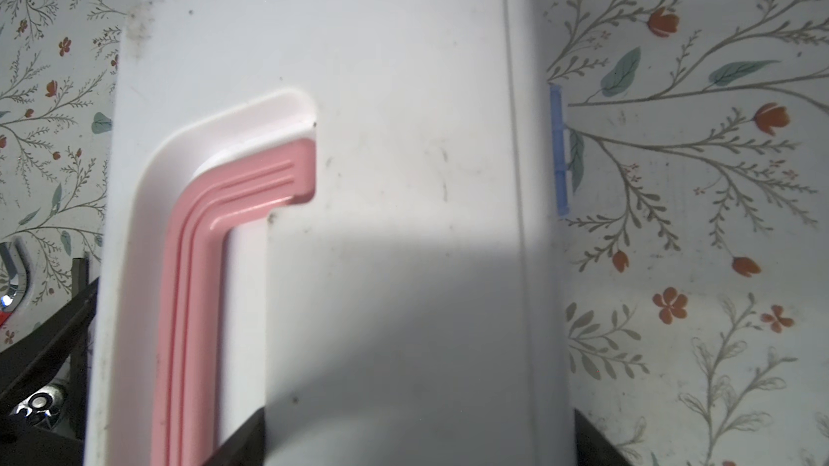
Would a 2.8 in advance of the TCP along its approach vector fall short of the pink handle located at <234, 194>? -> Nope
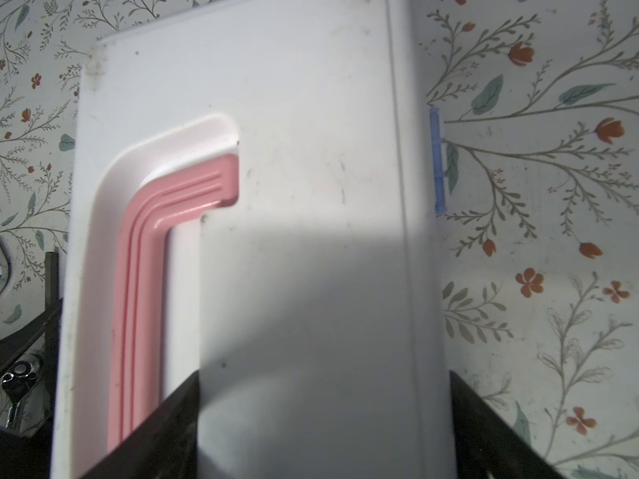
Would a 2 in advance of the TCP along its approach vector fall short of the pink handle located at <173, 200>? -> Nope
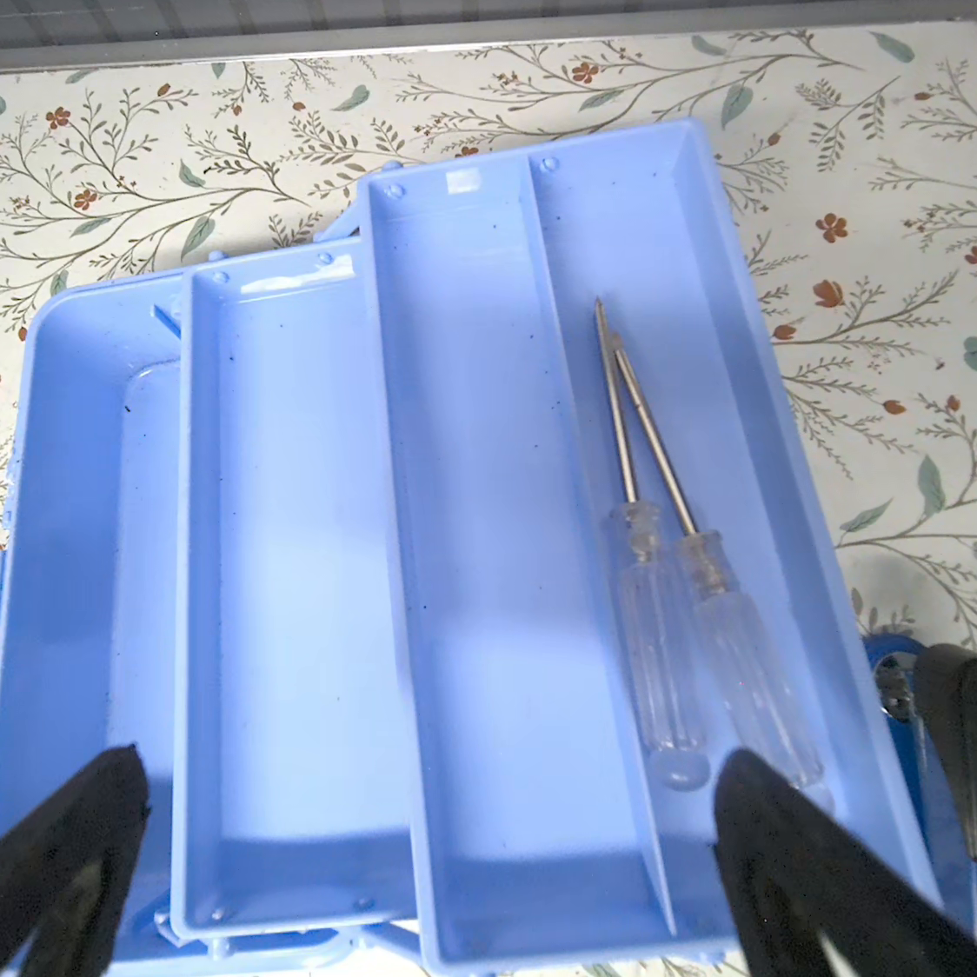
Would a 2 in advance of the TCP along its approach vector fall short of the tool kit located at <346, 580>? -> Yep
